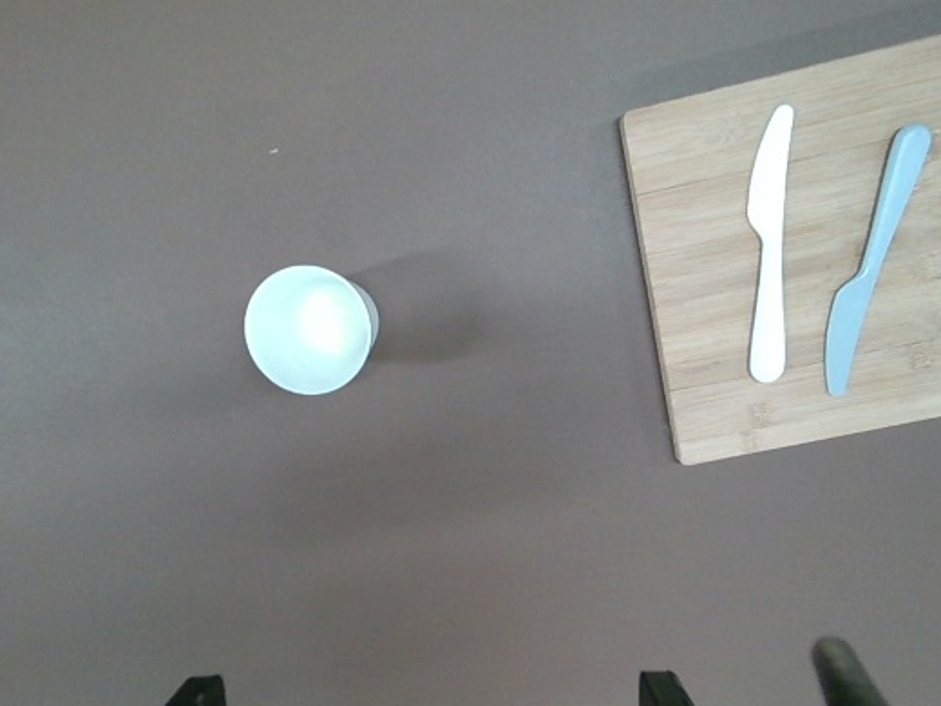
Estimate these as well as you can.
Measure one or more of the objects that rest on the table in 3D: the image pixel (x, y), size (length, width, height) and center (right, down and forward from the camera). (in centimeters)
- white cup: [310, 330]; [7.2, 6.8, 7.7]; [-9.7, -1.6, 45.8] cm

